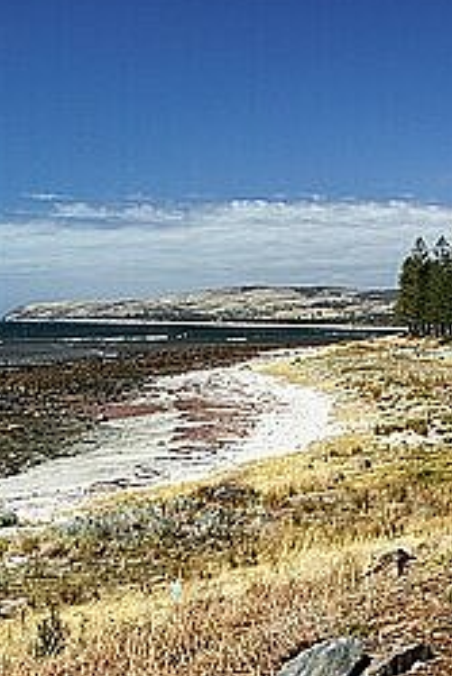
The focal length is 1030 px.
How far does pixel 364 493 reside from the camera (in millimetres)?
20927

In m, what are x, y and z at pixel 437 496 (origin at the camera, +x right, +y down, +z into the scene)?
(4.10, 3.05, 19.57)

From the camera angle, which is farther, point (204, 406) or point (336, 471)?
point (204, 406)

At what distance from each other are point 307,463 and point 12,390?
3736 cm

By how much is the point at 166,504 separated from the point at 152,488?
476 centimetres

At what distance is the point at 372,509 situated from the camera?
1895 centimetres

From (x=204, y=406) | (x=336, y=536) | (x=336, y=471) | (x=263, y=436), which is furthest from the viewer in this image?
(x=204, y=406)

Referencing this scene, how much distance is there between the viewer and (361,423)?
37.4 m

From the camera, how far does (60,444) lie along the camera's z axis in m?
36.4

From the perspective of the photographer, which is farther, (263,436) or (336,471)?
(263,436)

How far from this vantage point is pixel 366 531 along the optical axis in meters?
16.7

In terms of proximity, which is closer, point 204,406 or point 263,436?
point 263,436

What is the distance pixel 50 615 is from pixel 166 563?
13.3 feet

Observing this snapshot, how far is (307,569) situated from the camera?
11.9m

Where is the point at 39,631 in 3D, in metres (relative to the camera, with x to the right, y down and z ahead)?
(-1.94, 3.03, 10.49)

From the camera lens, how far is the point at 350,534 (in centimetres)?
1652

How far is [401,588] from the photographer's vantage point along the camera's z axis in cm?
850

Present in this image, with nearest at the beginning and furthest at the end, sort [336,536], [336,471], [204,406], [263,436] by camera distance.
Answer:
[336,536] → [336,471] → [263,436] → [204,406]

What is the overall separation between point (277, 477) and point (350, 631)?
17.3 metres

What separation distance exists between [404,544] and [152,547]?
216 inches

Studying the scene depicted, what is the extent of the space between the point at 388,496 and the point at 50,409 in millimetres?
31646

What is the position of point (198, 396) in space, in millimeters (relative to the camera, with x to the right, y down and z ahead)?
(-1407, 3157, 55068)

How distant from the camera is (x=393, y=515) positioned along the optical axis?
17.9 meters
